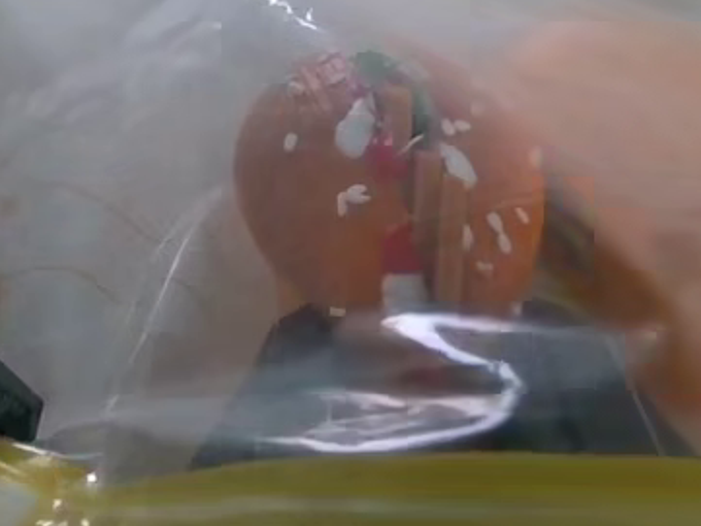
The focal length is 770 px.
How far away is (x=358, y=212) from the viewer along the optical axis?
0.081 meters

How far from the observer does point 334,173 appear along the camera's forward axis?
83mm

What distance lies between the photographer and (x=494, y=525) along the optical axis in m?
0.058

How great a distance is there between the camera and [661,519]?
0.189 feet

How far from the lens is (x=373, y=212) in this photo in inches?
3.16

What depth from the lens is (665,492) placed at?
5.9cm

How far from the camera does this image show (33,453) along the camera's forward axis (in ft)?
0.220
